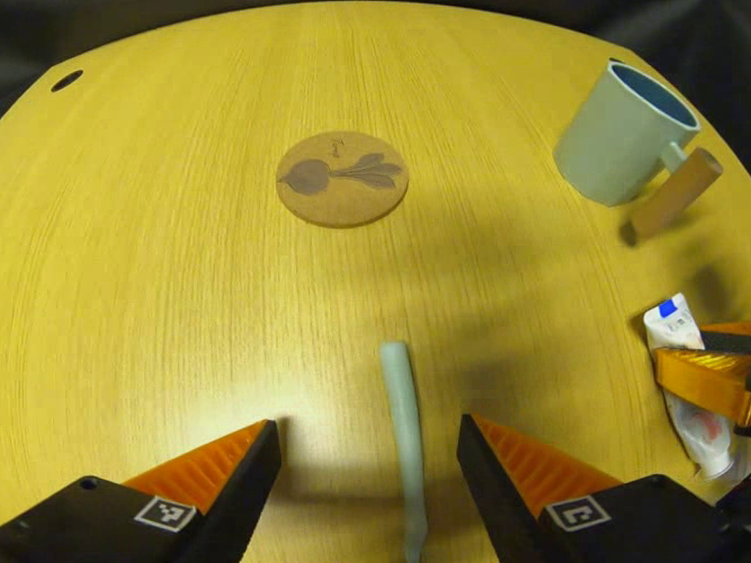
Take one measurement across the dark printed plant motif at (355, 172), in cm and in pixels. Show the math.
Physical size ~ 7.5 cm
Endpoints: (280, 179), (400, 169)
Apparent size = sqrt((400 - 280)**2 + (179 - 169)**2) = 120 px
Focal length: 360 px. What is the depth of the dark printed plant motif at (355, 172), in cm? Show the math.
Distance = focal length * physical size / apparent size = 360 * 7.5 / 120 = 22.5 cm
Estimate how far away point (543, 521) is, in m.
0.07
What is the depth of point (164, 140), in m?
0.23
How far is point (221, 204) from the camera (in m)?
0.21
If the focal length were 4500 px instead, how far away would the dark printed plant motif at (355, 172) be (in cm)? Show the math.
Distance = focal length * physical size / apparent size = 4500 * 7.5 / 120 = 281.2 cm
